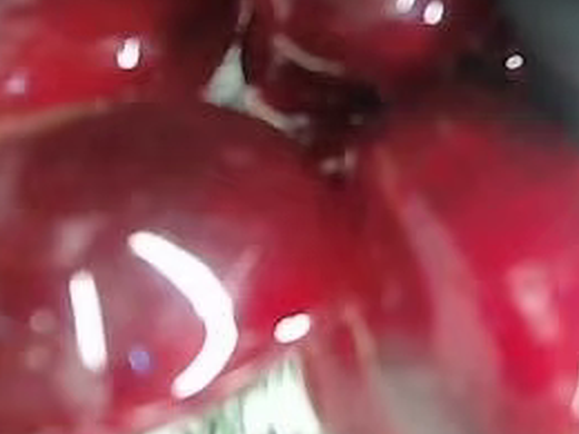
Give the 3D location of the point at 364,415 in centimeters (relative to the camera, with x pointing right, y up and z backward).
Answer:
(0.9, -2.2, -7.8)

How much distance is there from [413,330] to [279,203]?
1.8 cm

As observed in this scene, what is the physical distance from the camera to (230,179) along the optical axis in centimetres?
6.2

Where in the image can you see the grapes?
(190, 219)

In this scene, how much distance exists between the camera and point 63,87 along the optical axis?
0.07m

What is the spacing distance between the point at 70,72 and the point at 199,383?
0.03 metres

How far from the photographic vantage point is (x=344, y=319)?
0.07 m

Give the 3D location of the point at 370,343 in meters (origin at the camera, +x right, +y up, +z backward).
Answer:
(0.008, -0.013, -0.072)

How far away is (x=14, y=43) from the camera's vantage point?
0.07 metres

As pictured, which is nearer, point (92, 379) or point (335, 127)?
point (92, 379)

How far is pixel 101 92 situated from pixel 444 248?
38 mm

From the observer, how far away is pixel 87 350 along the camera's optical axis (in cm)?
5.7

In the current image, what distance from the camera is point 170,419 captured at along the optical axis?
62mm

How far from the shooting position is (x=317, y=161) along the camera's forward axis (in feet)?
0.23

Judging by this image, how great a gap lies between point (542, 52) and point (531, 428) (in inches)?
1.34

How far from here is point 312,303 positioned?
0.07 m

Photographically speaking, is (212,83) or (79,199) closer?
(79,199)
